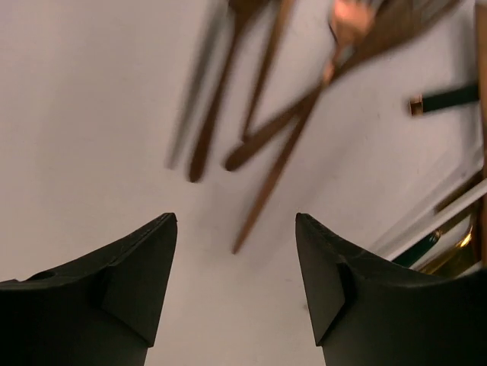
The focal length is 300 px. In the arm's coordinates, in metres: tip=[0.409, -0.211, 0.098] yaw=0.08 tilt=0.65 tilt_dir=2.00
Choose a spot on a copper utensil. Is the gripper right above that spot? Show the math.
Copper utensil: at (405, 19)
Going straight down, the gripper lands at: (260, 185)
Offset right in the image ≈ 0.079 m
Offset up in the image ≈ 0.099 m
Image right, in the arm's axes = (cos(yaw), sin(yaw)) = (cos(0.08), sin(0.08)) = (0.997, 0.080)
Image up, in the arm's axes = (-sin(yaw), cos(yaw)) = (-0.080, 0.997)
Move = offset right × image right + offset up × image up = 0.079 × (0.997, 0.080) + 0.099 × (-0.080, 0.997) = (0.071, 0.105) m
Target = tip + move = (0.409, -0.211) + (0.071, 0.105) = (0.480, -0.106) m
Length of the move = √(0.071² + 0.105²) = 0.127 m
Lined up (within 0.02 m)? 0.127 ≥ 0.02, so no
